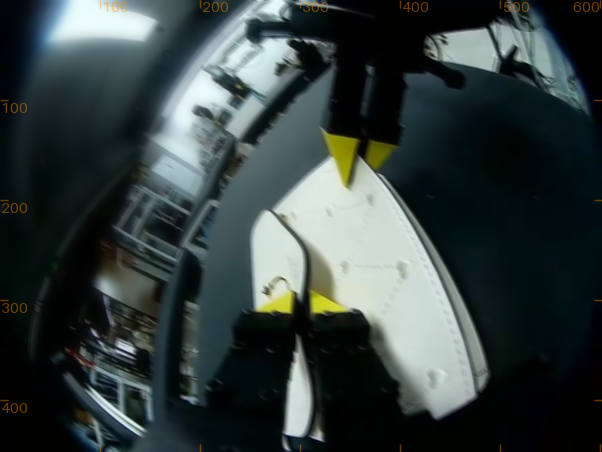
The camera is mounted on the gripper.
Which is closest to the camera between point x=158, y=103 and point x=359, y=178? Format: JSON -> {"result": "point x=359, y=178"}
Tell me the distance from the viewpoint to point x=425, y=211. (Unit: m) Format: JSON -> {"result_m": 0.134}
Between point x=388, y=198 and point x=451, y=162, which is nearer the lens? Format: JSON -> {"result": "point x=388, y=198"}
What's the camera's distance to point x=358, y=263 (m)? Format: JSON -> {"result_m": 0.116}
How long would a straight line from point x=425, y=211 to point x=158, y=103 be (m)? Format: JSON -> {"result_m": 6.109}
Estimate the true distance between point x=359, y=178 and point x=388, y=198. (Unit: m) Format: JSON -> {"result_m": 0.030}
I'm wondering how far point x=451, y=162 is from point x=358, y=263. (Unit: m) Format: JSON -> {"result_m": 0.121}
